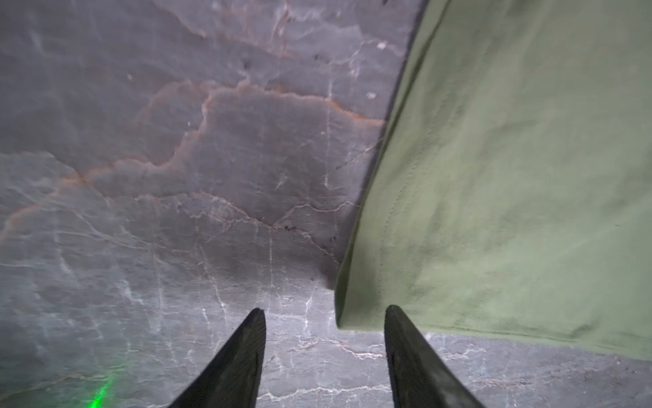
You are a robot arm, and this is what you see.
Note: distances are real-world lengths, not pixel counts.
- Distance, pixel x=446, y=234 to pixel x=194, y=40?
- Approx. 14.1 cm.
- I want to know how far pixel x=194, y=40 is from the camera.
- Approx. 8.9 cm.
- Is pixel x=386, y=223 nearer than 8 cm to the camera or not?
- No.
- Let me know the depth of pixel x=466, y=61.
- Approx. 10.2 cm.
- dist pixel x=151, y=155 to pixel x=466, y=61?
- Approx. 14.3 cm.
